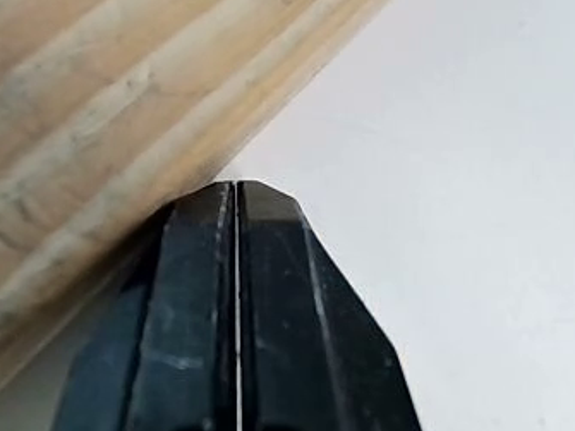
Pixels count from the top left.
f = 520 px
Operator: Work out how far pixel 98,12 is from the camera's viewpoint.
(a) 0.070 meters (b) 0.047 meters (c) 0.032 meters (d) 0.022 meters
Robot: a
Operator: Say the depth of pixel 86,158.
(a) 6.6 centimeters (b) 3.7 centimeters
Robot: a
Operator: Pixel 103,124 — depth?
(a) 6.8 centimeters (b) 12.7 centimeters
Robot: a
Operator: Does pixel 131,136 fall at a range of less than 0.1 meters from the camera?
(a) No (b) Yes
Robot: b
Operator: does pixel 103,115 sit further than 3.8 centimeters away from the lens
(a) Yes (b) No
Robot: a
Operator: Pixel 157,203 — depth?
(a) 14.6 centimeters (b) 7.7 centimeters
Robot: b
